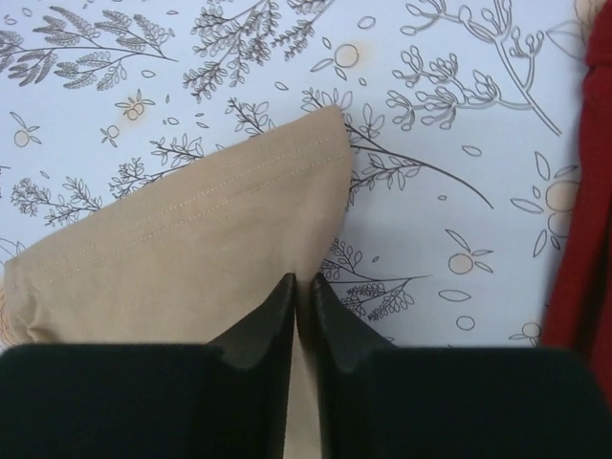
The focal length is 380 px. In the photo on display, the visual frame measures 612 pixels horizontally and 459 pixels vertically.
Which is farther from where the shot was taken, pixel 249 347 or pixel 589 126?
pixel 589 126

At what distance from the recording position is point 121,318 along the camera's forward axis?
0.182m

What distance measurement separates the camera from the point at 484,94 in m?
0.133

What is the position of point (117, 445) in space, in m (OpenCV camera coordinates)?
(-0.015, 0.017, 0.029)

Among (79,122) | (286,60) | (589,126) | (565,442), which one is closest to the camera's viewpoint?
(565,442)

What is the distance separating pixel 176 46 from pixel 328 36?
0.213ft

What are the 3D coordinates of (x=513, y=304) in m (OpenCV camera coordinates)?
(0.076, 0.026, 0.137)

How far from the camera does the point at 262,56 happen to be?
15.0cm

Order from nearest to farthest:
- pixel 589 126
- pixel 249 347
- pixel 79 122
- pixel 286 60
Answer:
1. pixel 249 347
2. pixel 589 126
3. pixel 286 60
4. pixel 79 122

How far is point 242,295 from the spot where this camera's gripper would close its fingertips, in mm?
34

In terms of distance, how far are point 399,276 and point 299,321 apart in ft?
0.146

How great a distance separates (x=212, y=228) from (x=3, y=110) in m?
0.122

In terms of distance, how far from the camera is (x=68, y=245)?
18.0 cm

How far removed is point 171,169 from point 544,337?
160 mm

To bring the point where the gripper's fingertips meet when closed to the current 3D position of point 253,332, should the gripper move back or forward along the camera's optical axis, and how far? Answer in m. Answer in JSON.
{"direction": "back", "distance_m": 0.061}

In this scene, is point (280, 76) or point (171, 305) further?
point (171, 305)

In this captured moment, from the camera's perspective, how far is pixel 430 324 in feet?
0.473

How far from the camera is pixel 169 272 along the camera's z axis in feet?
0.564

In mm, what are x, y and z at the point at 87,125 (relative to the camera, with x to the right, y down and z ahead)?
(-100, -49, 170)

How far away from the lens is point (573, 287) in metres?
0.123

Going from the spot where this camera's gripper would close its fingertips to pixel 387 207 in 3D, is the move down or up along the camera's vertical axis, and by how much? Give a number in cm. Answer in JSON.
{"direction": "up", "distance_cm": 2.9}

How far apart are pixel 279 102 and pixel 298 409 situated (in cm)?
13.6

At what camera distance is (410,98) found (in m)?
0.139

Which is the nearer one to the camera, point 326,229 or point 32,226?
point 326,229

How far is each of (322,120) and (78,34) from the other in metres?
0.120

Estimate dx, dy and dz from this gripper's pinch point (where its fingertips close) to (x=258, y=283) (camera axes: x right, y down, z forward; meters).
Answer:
(-0.020, 0.003, 0.016)

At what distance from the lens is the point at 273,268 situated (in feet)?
0.533
